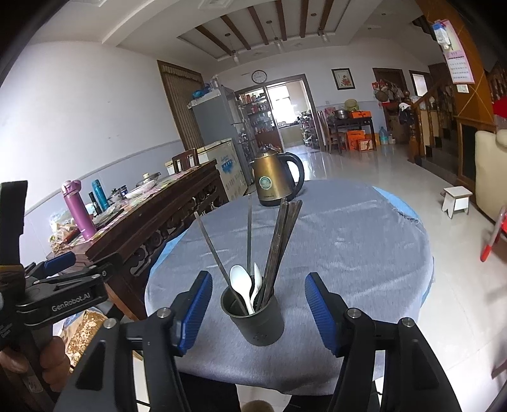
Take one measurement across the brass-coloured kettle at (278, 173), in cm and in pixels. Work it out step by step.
Actual size ≈ 19.4 cm
Edges: (255, 179), (303, 168)
Apparent size = √((303 − 255)² + (179 − 168)²) = 49 px
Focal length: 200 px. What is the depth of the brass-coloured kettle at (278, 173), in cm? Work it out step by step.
Depth = focal length × actual size ÷ apparent size = 200 × 19.4 ÷ 49 = 79.2 cm
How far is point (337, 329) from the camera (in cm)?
7.3
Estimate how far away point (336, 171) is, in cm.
281.3
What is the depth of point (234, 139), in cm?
297.4
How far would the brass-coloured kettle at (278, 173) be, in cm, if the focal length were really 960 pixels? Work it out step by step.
Depth = focal length × actual size ÷ apparent size = 960 × 19.4 ÷ 49 = 380.1 cm
